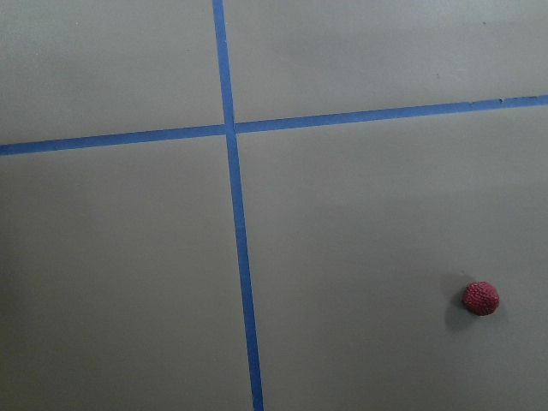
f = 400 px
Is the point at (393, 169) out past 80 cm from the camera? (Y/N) N.
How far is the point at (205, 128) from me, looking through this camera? Its depth is about 37.3 cm.
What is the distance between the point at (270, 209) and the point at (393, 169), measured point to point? I'd say 12.3 cm.
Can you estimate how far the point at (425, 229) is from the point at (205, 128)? Looks like 22.8 cm.
